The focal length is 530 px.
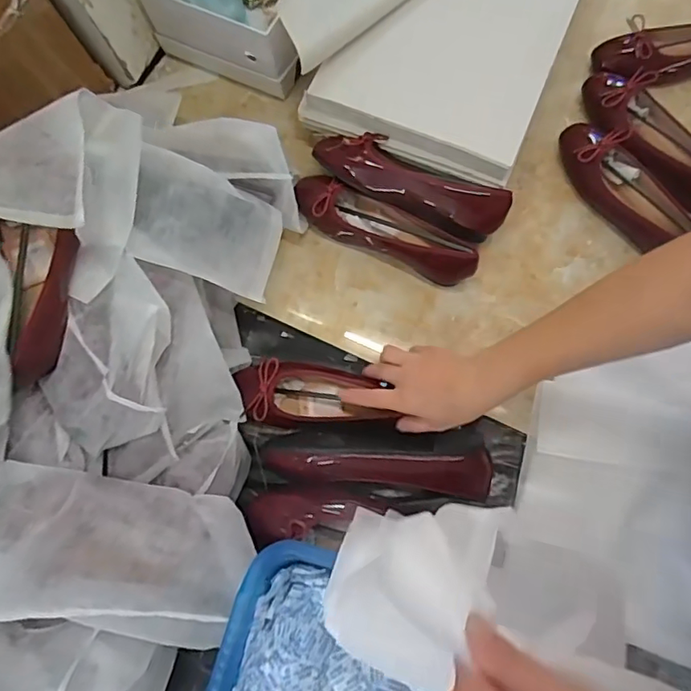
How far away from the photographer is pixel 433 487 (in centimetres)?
58.8

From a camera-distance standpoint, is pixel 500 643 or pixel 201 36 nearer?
pixel 500 643

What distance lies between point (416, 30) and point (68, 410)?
0.62 m

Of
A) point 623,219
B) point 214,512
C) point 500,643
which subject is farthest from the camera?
point 623,219

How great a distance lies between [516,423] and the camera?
0.60 m

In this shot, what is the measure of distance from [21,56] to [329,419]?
0.54 m

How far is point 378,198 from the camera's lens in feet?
2.04

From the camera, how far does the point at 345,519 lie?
22.49 inches

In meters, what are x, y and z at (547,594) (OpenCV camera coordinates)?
(0.205, 0.243, 0.558)

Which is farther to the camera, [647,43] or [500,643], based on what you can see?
[647,43]

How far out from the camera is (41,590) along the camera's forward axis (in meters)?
0.47

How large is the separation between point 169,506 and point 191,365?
0.13m

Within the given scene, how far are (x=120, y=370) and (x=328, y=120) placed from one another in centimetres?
38.1

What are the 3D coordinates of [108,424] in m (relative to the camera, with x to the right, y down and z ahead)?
(-0.207, 0.065, 0.502)

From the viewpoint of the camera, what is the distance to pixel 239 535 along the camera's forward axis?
21.93 inches

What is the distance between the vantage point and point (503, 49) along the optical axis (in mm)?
762

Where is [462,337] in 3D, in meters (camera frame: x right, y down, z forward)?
(0.141, -0.014, 0.624)

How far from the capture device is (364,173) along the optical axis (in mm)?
617

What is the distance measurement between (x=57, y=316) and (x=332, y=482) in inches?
12.37

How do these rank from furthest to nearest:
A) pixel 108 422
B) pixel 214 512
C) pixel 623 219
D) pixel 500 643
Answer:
pixel 623 219, pixel 214 512, pixel 108 422, pixel 500 643

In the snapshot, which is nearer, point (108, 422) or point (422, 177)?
point (108, 422)

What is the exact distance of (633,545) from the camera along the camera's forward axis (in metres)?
0.57

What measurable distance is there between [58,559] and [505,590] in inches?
15.98
